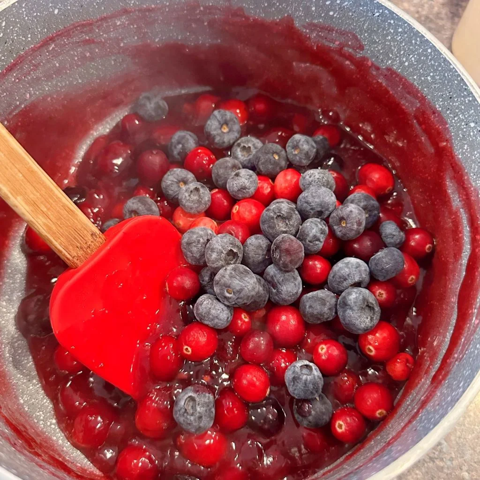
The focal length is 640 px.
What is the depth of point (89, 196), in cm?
27.4
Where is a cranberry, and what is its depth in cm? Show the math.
Location: (203, 447)
Edge pixels: (177, 446), (226, 447)
Size in pixels = sqrt((226 - 177)^2 + (447 - 446)^2) = 49 px
Actual size ≈ 1.7 cm
Depth = focal length * actual size / size in pixels = 640 * 1.7 / 49 = 22.2 cm
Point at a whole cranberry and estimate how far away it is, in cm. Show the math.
Location: (373, 401)
Edge pixels: (356, 390), (389, 411)
Size in pixels = sqrt((389 - 356)^2 + (411 - 390)^2) = 39 px
Actual size ≈ 1.4 cm
Depth = focal length * actual size / size in pixels = 640 * 1.4 / 39 = 23.0 cm
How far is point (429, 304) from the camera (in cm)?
24.3
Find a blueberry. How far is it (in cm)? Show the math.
Location: (195, 408)
Edge pixels: (193, 433), (197, 385)
Size in pixels = sqrt((197 - 193)^2 + (433 - 385)^2) = 48 px
Actual size ≈ 1.7 cm
Depth = focal length * actual size / size in pixels = 640 * 1.7 / 48 = 22.7 cm
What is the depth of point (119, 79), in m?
0.288
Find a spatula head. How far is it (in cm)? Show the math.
Location: (119, 301)
Edge pixels: (94, 371), (149, 216)
Size in pixels = sqrt((149 - 94)^2 + (371 - 216)^2) = 164 px
Actual size ≈ 6.2 cm
Depth = focal length * actual size / size in pixels = 640 * 6.2 / 164 = 24.2 cm
